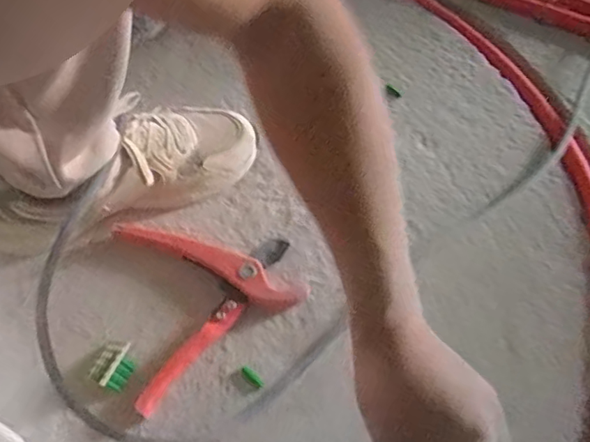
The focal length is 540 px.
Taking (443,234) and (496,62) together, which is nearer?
(443,234)

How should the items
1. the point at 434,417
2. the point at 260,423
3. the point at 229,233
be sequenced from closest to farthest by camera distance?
the point at 434,417 → the point at 260,423 → the point at 229,233

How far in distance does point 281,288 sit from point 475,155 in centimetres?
27.0

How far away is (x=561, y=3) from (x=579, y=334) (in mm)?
471

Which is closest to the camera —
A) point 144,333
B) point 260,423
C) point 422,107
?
point 260,423

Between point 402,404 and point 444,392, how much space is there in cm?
2.7

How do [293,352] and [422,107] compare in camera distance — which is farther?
[422,107]

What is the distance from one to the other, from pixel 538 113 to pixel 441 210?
186 millimetres

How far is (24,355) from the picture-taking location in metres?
0.508

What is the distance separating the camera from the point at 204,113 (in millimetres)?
578

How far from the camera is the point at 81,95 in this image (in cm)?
42.6

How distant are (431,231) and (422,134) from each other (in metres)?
0.131

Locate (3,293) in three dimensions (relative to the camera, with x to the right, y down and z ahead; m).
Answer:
(-0.295, 0.074, 0.544)

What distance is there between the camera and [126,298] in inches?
20.63

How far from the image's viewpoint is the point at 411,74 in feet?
2.244

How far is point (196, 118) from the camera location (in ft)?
1.883

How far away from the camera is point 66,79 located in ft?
1.370

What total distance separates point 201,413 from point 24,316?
21.3 cm

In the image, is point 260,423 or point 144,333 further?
point 144,333

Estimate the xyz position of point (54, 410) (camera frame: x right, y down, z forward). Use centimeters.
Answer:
(-21.0, 16.5, 46.9)

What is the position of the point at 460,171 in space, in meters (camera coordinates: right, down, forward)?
(0.182, -0.054, 0.591)

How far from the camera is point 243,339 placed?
0.491m

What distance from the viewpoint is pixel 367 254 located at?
1.155 ft
